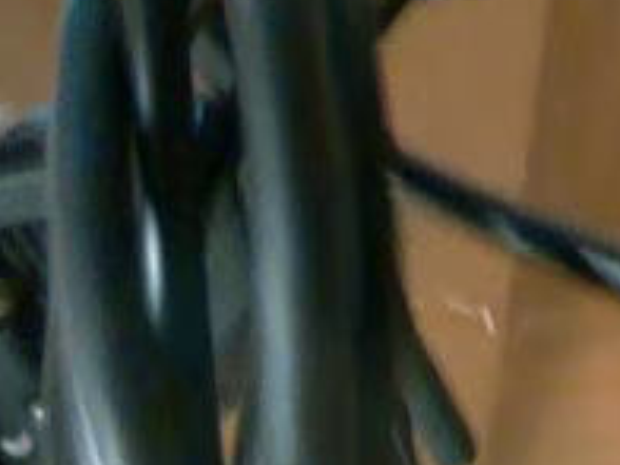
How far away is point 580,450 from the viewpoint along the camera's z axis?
2.219 feet

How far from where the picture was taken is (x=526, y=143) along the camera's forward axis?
3.396 feet

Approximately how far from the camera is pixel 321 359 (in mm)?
71

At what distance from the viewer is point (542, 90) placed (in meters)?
1.00

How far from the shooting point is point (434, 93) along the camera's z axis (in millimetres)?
1055

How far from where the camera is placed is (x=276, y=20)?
7.7cm

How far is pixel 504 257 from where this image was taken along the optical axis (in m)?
1.03
